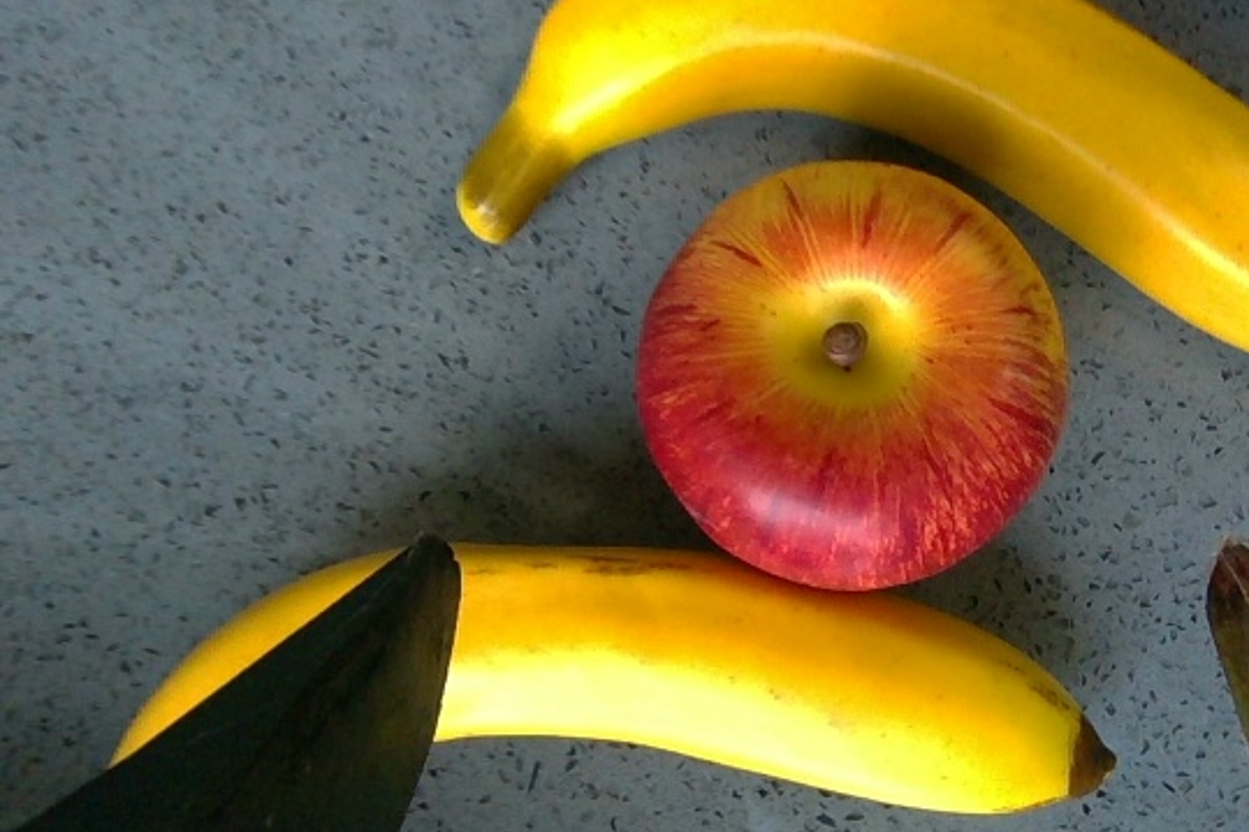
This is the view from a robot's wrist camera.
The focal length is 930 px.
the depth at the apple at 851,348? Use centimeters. Around 14.1 cm
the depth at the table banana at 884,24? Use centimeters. Around 18.7 cm
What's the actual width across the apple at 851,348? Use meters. Around 0.069 m
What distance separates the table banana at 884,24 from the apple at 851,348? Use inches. Around 3.2 in
